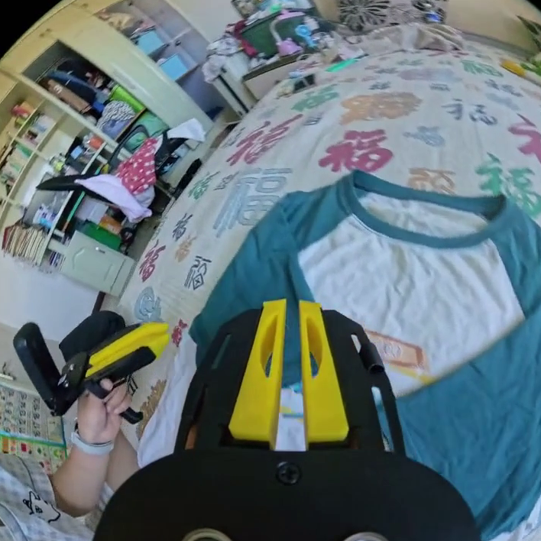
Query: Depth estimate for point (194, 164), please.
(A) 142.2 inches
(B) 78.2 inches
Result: (B)
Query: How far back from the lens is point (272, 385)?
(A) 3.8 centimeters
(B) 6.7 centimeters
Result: (B)
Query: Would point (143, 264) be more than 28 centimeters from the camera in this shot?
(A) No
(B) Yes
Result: (B)
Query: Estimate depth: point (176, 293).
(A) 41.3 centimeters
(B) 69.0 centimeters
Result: (A)
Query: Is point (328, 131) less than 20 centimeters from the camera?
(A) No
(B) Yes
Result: (A)
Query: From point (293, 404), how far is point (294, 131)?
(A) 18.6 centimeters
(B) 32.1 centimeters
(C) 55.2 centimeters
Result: (C)
